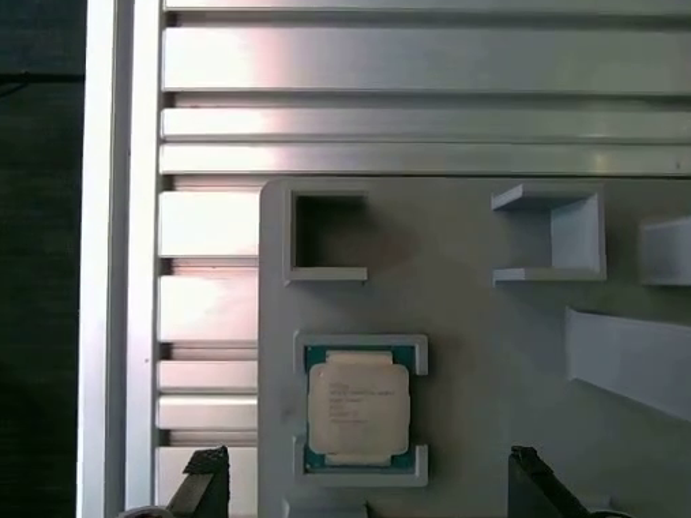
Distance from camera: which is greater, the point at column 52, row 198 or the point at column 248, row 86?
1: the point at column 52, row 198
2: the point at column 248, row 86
1
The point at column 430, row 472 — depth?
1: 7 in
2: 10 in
2
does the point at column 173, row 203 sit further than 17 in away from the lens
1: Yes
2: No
2
